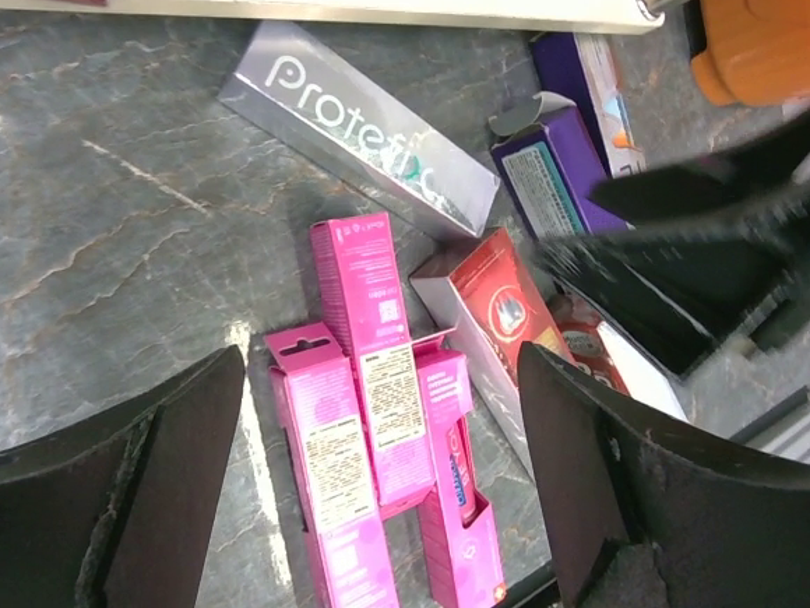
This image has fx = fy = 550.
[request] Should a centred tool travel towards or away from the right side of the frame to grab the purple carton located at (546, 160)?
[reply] towards
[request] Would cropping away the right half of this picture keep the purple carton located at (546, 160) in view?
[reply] no
